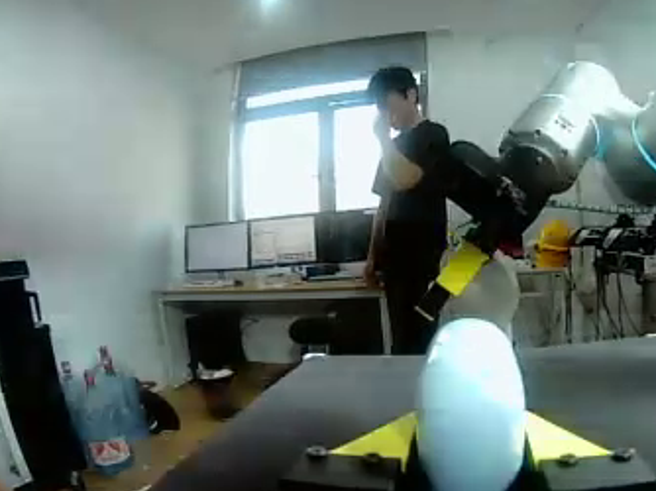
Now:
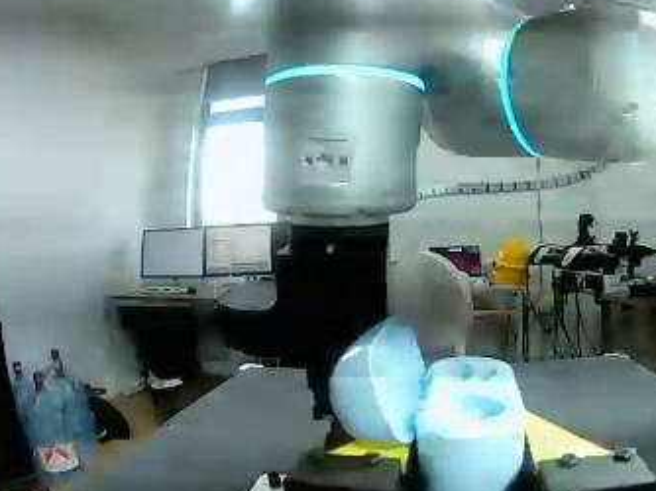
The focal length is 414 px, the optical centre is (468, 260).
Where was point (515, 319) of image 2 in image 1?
[558, 300]
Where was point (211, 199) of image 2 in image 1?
[252, 192]
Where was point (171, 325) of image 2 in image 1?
[217, 316]
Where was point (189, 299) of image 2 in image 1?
[236, 291]
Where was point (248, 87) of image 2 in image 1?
[282, 81]
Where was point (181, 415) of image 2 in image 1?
[255, 404]
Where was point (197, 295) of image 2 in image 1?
[244, 287]
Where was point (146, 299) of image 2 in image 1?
[192, 293]
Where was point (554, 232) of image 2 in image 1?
[594, 214]
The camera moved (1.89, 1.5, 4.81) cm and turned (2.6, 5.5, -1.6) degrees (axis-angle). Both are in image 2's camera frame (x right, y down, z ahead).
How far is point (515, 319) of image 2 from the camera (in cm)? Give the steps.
Match in image 1: (558, 300)
Lens distortion: small
Corrected for the turn = (558, 300) rotated by (-2.6, -5.5, 1.6) degrees = (516, 320)
Disparity in x = 516 - 515 = 1 px, too small to triangulate
Depth by eye ≈ 252.7 cm
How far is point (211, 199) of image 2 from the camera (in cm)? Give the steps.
Match in image 1: (252, 192)
Lens distortion: too large to triangulate
Depth by eye ≈ 273.4 cm
